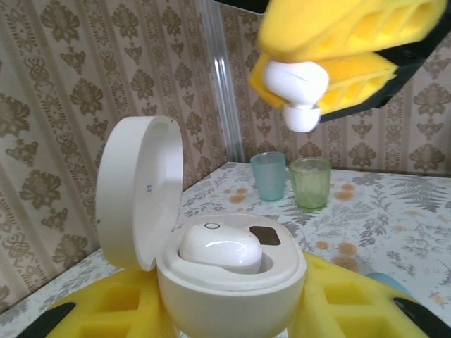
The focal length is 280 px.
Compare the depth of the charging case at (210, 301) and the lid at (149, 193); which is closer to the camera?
The charging case.

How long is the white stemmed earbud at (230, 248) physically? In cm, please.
That's around 2.0 centimeters.

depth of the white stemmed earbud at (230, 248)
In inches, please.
Approximately 2.5 inches.

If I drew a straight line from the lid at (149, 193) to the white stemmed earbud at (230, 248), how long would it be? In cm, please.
Best guess: 2.9 centimeters.

